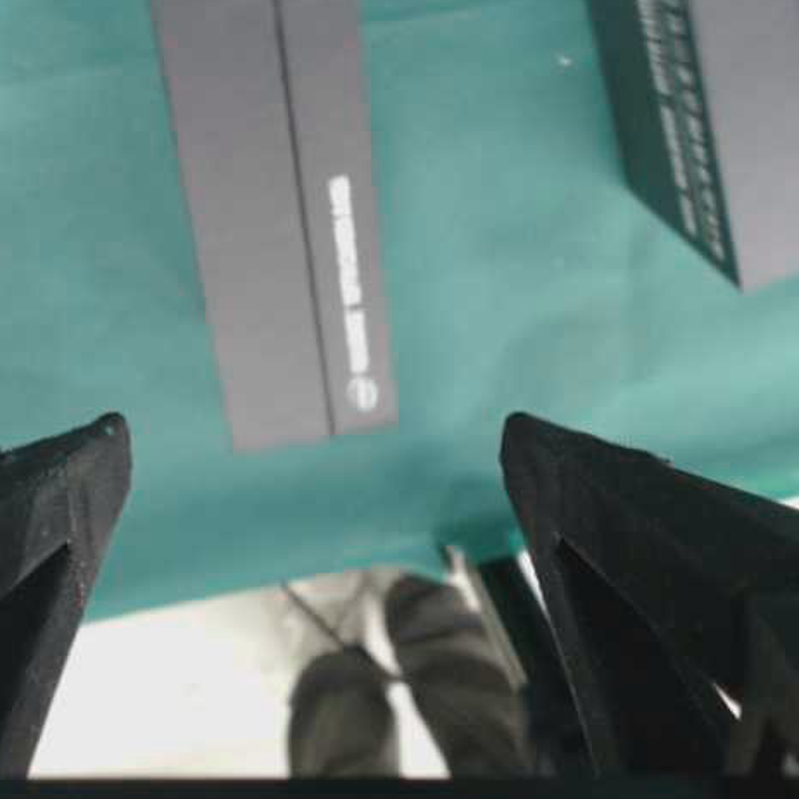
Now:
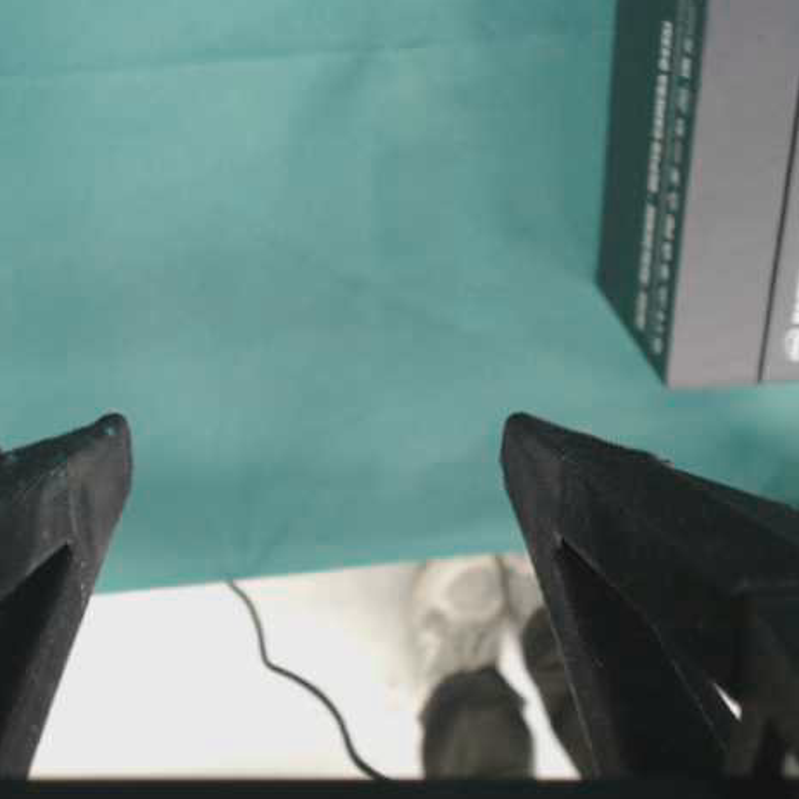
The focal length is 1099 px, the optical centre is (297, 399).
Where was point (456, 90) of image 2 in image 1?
[14, 145]
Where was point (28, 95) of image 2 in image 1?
out of view
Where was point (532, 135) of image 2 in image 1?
[111, 183]
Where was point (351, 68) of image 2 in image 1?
out of view
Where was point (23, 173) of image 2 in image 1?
out of view
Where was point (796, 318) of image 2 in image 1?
[357, 366]
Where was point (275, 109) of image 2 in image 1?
out of view
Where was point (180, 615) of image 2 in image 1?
out of view
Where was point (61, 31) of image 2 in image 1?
out of view
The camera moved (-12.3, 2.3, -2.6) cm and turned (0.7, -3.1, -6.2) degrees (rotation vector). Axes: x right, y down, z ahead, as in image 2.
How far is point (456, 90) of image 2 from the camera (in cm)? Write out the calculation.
Same point in image 1: (14, 145)
Lens distortion: small
Without the rotation = (14, 145) rotated by (-0.7, 3.1, 6.2) degrees = (105, 137)
Shift in x = 105 − 456 = -351 px
Pixels from centre = 105 − 297 = -192 px
Depth = (focal length × move right − pixels from centre × move ahead) / shift = (1099 × (-12.3) − (-192) × (-2.6)) / (-351) = (-13517.7 − 499.2) / (-351) = -14016.9 / (-351) = 39.9 cm
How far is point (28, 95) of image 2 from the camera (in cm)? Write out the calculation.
Same point in image 1: out of view, so can't triangulate
Estimated depth ≈ 38.8 cm
